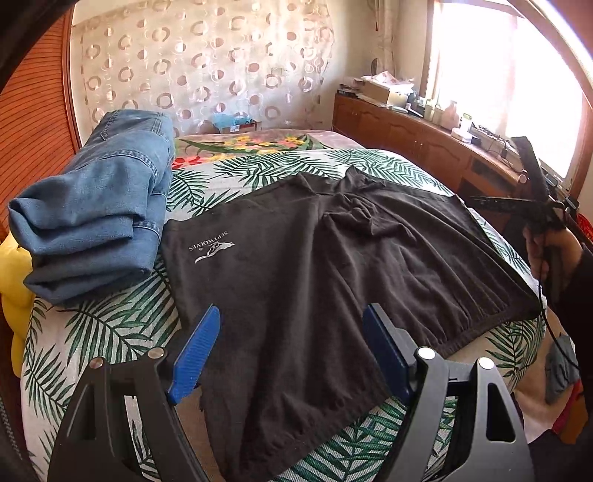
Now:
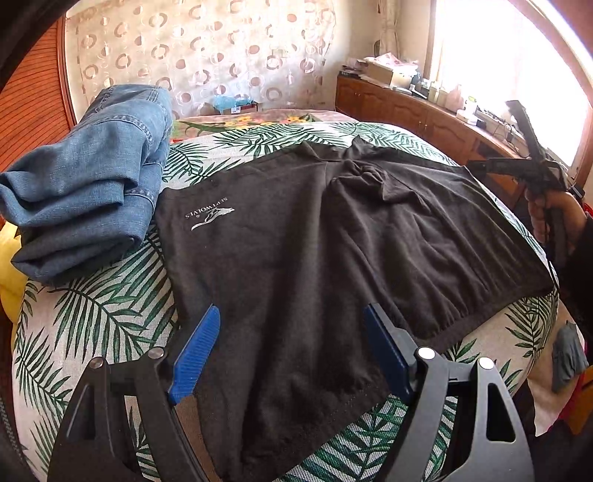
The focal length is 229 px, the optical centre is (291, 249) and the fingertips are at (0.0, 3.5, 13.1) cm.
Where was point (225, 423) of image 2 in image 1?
[227, 430]
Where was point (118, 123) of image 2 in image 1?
[125, 159]
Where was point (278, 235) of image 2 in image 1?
[273, 268]
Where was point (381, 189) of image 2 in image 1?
[369, 224]
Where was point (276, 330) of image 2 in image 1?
[272, 353]
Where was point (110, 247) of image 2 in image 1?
[121, 277]
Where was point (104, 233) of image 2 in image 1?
[116, 264]
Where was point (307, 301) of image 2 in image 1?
[299, 328]
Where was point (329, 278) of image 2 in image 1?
[319, 309]
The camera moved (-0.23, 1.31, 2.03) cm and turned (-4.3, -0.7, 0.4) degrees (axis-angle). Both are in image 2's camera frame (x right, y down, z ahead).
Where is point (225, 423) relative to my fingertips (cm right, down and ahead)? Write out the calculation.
In image 1: (227, 430)
Lens distortion: too large to triangulate
Estimated depth: about 8.1 cm
Right of the camera: about -3.1 cm
Down from the camera: about 8.1 cm
From the fingertips = (right, down, depth) - fingertips = (-3.1, 8.1, 8.1) - (0.0, 3.5, 13.1) = (-3.1, 4.6, -5.0) cm
If I closed now, would that point be between the fingertips? no
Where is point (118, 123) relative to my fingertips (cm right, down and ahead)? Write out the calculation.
In image 1: (125, 159)
Lens distortion: too large to triangulate
Estimated depth: about 12.1 cm
Right of the camera: about -13.7 cm
Down from the camera: about -10.0 cm
From the fingertips = (right, down, depth) - fingertips = (-13.7, -10.0, 12.1) - (0.0, 3.5, 13.1) = (-13.7, -13.5, -1.0) cm
If I closed now, would that point be between the fingertips? no
